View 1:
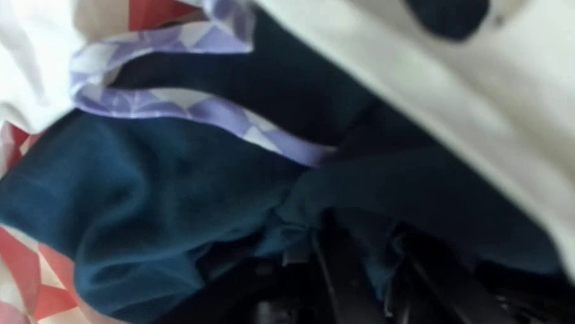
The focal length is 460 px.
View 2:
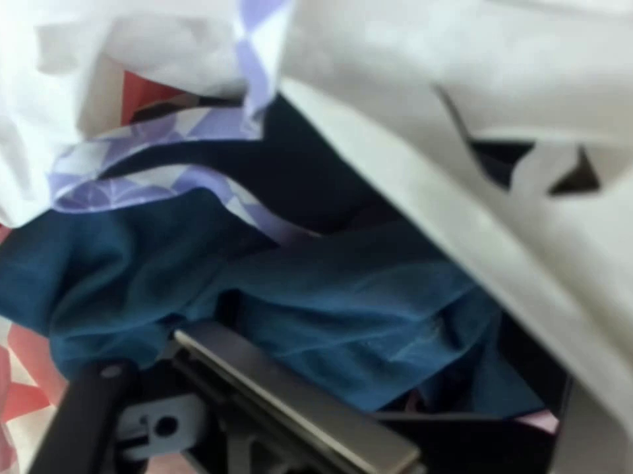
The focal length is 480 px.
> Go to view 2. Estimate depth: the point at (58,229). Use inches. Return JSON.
{"value_in": 6.5}
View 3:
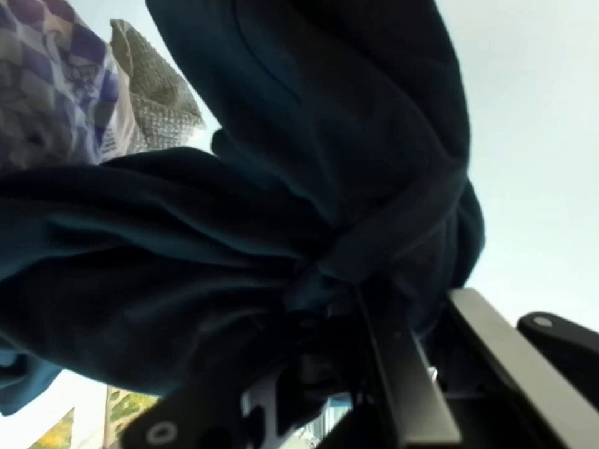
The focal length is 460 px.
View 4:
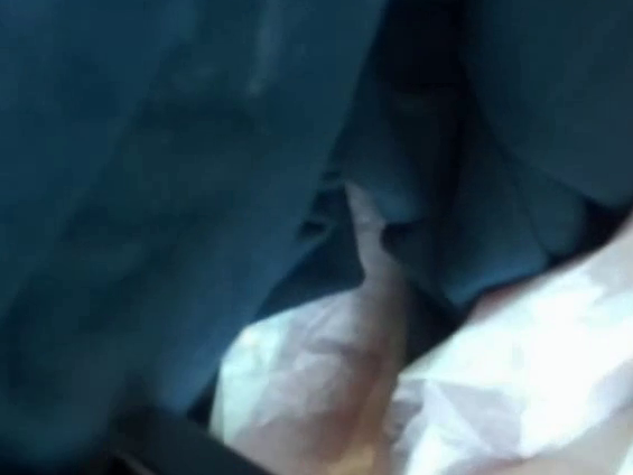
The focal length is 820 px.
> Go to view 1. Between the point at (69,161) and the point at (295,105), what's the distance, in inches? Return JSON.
{"value_in": 3.2}
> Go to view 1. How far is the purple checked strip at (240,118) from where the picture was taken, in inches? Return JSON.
{"value_in": 5.5}
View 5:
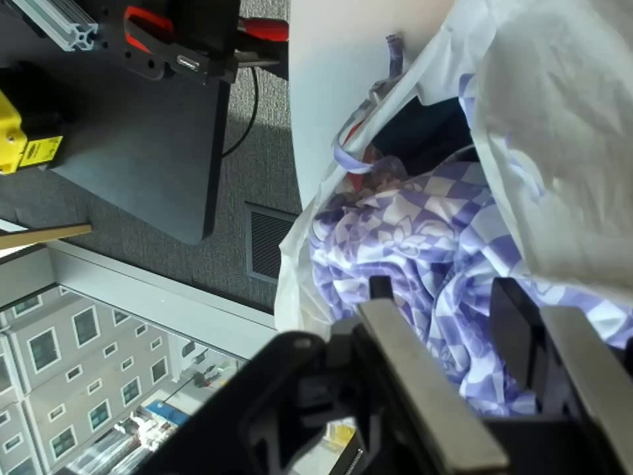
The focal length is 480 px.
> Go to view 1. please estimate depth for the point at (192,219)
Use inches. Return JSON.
{"value_in": 5.7}
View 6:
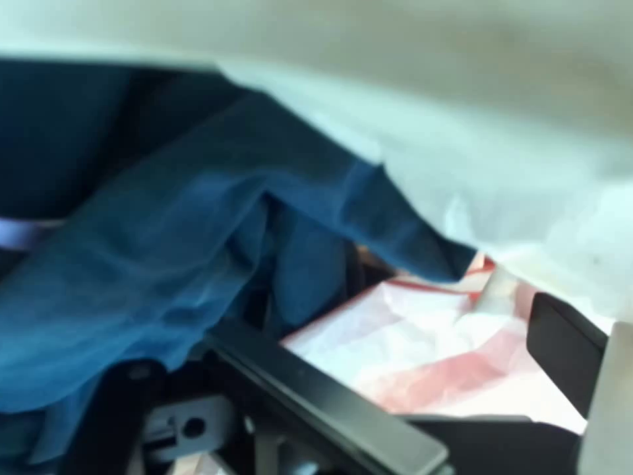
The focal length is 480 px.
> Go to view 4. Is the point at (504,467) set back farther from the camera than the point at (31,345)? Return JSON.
{"value": true}
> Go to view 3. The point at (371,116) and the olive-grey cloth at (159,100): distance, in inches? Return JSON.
{"value_in": 11.4}
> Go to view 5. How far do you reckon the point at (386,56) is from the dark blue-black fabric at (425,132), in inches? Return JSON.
{"value_in": 3.4}
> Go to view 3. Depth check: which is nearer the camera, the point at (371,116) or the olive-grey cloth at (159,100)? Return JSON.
{"value": "point at (371,116)"}
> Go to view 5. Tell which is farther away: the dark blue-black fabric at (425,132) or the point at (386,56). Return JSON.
{"value": "point at (386,56)"}
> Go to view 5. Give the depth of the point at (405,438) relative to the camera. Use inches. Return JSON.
{"value_in": 3.4}
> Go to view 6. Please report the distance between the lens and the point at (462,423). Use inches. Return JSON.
{"value_in": 3.7}
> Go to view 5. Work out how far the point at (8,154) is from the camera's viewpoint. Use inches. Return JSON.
{"value_in": 18.6}
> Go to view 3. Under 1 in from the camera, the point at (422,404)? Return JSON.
{"value": false}
